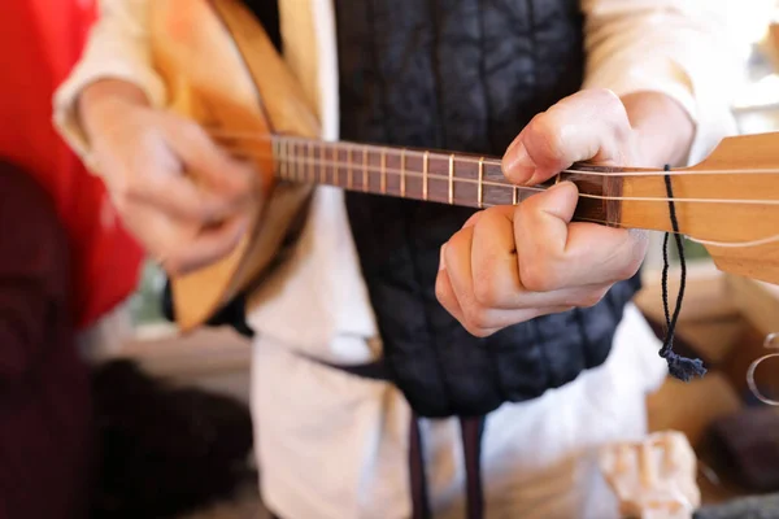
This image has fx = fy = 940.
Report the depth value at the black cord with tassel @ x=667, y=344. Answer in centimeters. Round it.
approximately 40cm
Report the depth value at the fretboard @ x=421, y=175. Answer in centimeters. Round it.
approximately 51cm
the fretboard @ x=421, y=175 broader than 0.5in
yes
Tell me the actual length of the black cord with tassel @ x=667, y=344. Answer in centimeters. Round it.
approximately 9cm
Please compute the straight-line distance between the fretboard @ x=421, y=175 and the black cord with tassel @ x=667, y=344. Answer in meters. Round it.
approximately 0.17m
